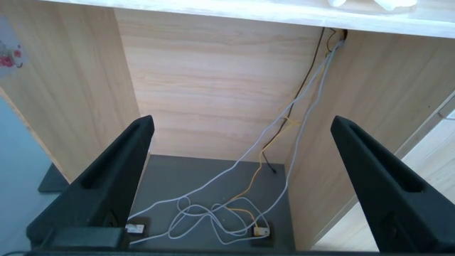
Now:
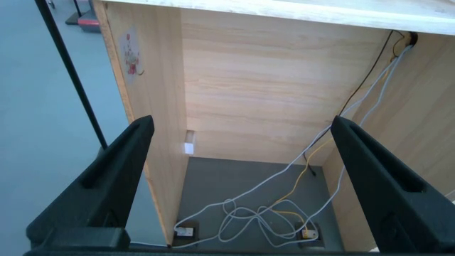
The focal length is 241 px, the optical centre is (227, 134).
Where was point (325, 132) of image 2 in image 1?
[280, 129]
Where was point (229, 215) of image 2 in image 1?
[182, 212]
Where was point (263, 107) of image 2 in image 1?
[213, 104]
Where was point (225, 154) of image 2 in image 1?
[185, 152]
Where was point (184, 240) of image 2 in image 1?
[133, 237]
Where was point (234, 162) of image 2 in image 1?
[194, 160]
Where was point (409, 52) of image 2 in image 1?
[342, 47]
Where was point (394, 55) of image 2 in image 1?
[328, 50]
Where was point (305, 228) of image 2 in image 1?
[255, 225]
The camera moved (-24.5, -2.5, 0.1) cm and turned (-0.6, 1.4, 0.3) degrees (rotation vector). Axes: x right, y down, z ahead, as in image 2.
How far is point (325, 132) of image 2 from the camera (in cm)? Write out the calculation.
In image 1: (280, 129)
Lens distortion: small
Corrected for the turn = (280, 129) rotated by (0.6, -1.4, -0.3) degrees = (274, 126)
Disparity in x = 274 - 325 = -51 px
Pixels from centre = 274 - 227 = 47 px
Depth = (focal length * move right - pixels from centre * move ahead) / disparity = (241 * (-24.5) - 47 * 0.1) / (-51) = (-5904.5 - 4.7) / (-51) = -5909.2 / (-51) = 115.9 cm
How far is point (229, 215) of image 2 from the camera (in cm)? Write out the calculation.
In image 1: (182, 212)
Lens distortion: small
Corrected for the turn = (182, 212) rotated by (0.6, -1.4, -0.3) degrees = (176, 210)
Disparity in x = 176 - 229 = -53 px
Pixels from centre = 176 - 227 = -51 px
Depth = (focal length * move right - pixels from centre * move ahead) / disparity = (241 * (-24.5) - (-51) * 0.1) / (-53) = (-5904.5 - (-5.1)) / (-53) = -5899.4 / (-53) = 111.3 cm
